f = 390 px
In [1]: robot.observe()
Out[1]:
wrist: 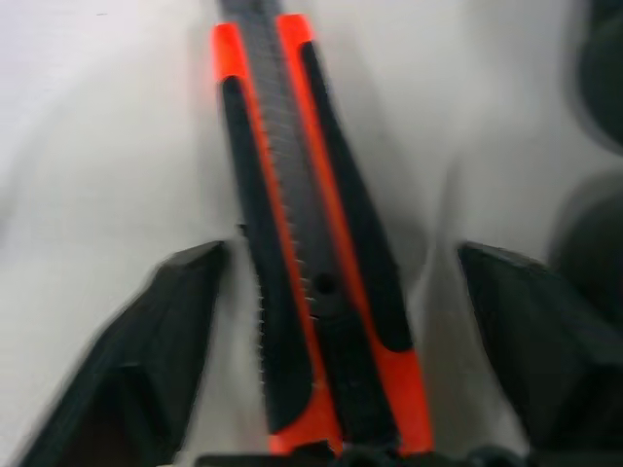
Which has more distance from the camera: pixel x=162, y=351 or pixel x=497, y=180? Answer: pixel x=497, y=180
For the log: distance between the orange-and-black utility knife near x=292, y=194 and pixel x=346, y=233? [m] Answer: 0.016
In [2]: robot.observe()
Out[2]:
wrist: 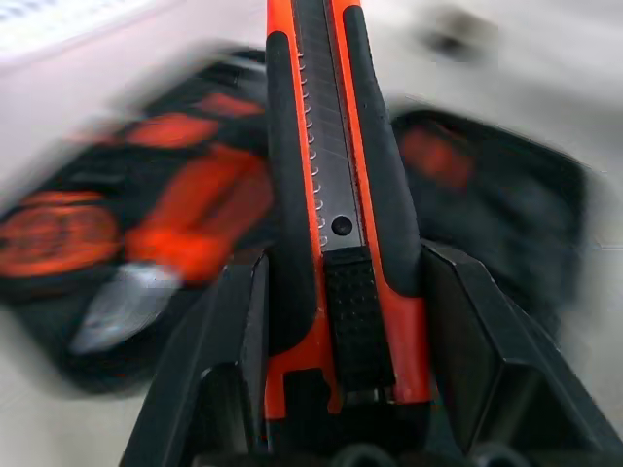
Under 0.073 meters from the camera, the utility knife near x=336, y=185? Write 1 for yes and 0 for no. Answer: 0
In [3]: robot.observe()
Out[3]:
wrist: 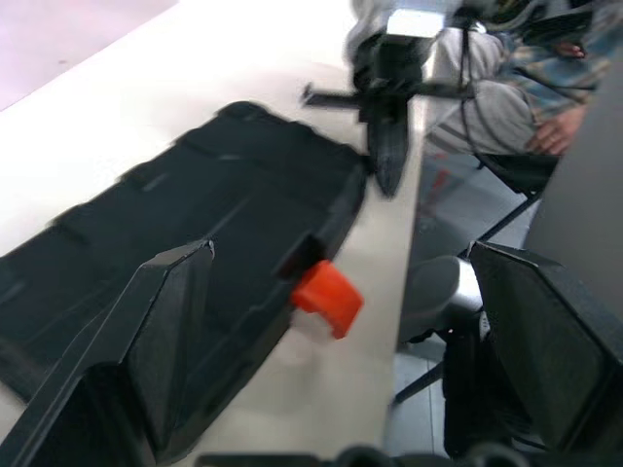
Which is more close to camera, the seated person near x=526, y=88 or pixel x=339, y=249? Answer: pixel x=339, y=249
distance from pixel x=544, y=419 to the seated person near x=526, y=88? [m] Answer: 1.173
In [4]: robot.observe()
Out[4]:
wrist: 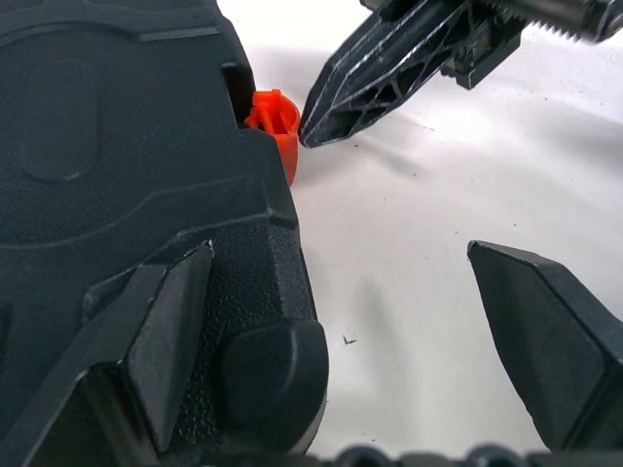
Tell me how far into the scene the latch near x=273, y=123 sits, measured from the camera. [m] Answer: 0.154
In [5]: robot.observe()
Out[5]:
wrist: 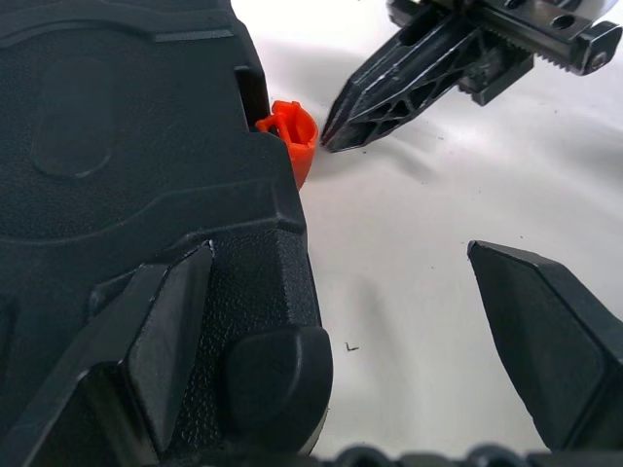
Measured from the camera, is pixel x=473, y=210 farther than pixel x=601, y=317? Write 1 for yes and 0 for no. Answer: 1
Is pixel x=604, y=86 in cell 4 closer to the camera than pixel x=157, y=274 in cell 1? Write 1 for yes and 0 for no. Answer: 0
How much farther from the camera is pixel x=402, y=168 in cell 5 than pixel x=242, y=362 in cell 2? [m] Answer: 0.147
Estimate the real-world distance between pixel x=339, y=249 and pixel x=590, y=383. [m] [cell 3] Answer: 0.218
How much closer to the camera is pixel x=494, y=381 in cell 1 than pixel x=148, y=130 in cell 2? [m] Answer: 0.145
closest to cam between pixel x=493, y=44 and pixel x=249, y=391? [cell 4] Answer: pixel x=249, y=391
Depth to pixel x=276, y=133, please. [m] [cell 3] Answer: 0.296
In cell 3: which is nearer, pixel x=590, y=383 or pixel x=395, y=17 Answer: pixel x=590, y=383
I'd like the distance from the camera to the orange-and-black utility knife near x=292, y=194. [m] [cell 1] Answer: 0.090
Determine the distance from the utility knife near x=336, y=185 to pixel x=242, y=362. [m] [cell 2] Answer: 0.053
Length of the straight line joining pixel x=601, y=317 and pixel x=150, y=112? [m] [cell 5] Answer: 0.137
